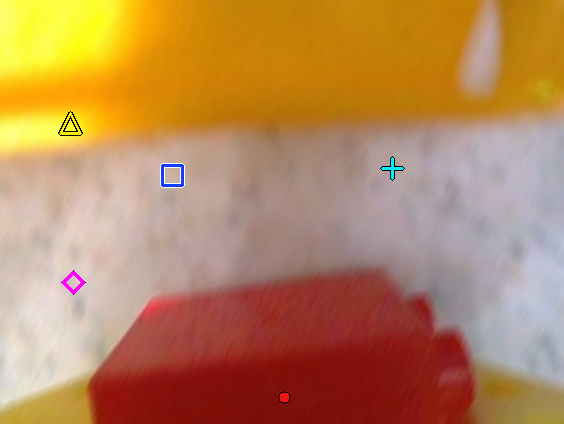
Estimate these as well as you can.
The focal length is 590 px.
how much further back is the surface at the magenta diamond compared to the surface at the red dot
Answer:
Close to 3.4 cm.
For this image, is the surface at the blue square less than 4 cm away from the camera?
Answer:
no
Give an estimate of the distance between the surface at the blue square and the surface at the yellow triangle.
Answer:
I'd say 3.5 cm.
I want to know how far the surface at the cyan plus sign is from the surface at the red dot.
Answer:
Roughly 4.6 cm.
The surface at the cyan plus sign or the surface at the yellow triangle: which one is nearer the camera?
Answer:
The surface at the yellow triangle is closer.
